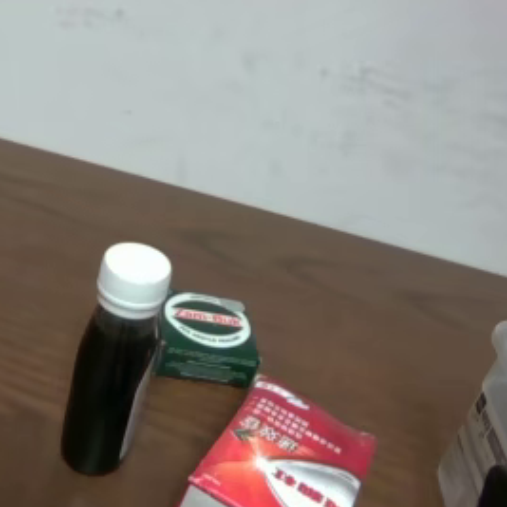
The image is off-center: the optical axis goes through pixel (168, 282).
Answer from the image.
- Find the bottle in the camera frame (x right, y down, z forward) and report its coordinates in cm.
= (-2.5, 3.7, 26.7)
